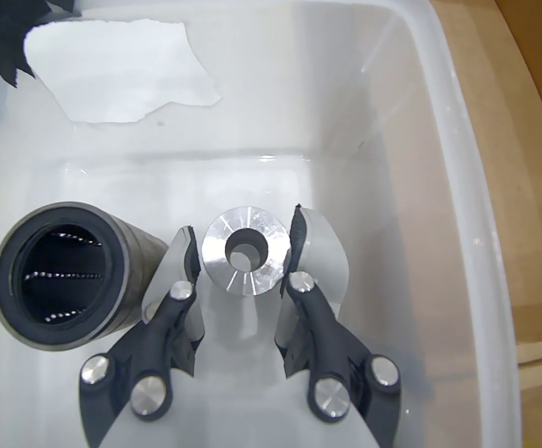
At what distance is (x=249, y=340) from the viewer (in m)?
0.14

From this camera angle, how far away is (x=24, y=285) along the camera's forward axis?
0.07 m

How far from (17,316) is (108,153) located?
0.12 m

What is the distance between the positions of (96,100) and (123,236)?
0.08 m

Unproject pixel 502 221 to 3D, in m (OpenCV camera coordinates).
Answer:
(0.163, -0.002, 0.175)

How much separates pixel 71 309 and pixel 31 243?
30 mm

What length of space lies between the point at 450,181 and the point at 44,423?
0.751 feet

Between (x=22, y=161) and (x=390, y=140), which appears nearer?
(x=390, y=140)

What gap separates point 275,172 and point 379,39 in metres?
0.09

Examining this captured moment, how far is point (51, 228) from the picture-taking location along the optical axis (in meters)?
0.08

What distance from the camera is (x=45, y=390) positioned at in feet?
0.41

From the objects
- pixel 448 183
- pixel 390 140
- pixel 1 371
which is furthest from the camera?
pixel 1 371

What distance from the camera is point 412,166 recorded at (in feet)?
0.27

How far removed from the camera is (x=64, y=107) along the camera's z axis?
11.1 cm

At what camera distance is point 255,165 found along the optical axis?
6.57 inches

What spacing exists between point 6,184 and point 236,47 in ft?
0.56

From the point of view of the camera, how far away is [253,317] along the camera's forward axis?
147 mm

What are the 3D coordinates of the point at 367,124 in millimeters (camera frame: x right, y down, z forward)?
(40, -42, 107)

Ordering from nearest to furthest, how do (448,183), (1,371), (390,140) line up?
(448,183) → (390,140) → (1,371)

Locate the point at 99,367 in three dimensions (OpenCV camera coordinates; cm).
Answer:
(-4.8, 4.0, 6.2)

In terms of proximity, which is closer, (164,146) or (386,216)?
(386,216)

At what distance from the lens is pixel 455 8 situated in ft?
0.72

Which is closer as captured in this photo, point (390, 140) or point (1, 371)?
point (390, 140)
